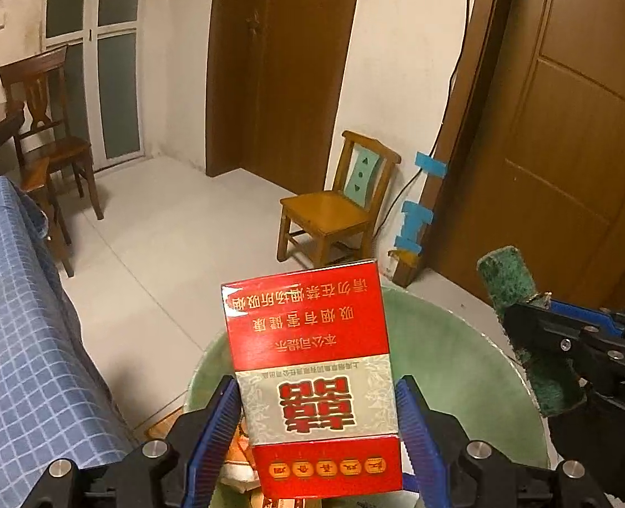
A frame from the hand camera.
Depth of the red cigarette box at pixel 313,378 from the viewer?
10 cm
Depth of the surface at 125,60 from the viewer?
167 cm
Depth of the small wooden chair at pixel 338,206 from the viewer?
125 cm
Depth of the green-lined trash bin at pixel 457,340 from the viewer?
25 cm
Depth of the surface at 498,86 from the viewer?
98 cm
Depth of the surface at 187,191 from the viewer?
180 cm
